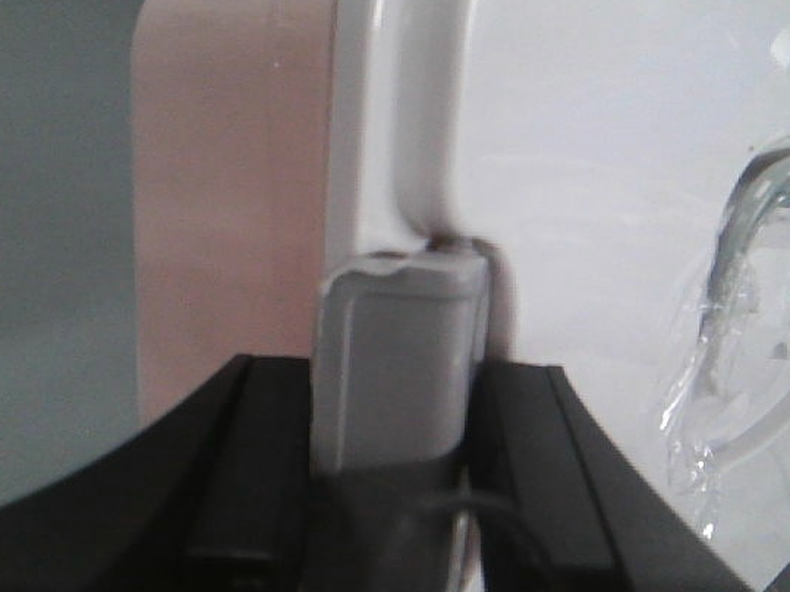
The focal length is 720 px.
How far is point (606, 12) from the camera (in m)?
0.109
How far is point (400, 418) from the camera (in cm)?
9.5
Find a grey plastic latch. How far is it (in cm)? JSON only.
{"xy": [403, 318], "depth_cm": 9.3}
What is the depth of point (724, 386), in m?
0.175
